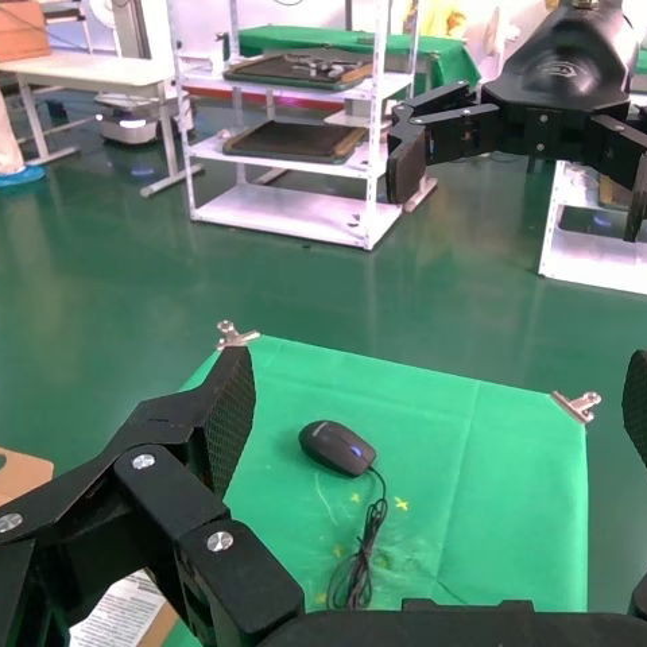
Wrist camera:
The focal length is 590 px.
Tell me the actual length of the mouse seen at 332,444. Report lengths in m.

I'd put the mouse seen at 332,444 at 0.100 m.

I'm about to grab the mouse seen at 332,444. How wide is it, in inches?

Close to 2.1 in.

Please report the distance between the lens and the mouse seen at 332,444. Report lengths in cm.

Roughly 73.2 cm from the viewpoint.

